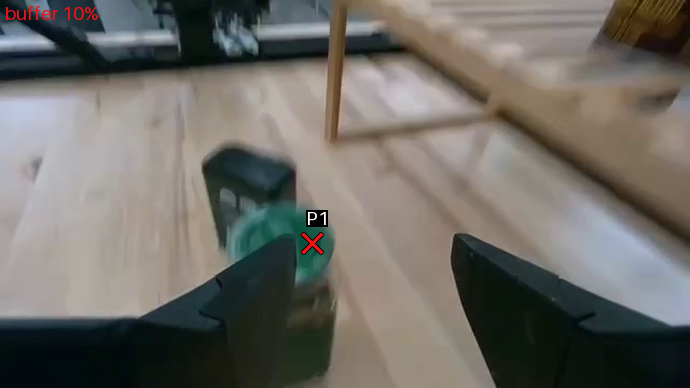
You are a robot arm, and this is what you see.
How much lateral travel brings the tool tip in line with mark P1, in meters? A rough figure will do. left by 0.02
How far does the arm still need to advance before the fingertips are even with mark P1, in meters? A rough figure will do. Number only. 0.03
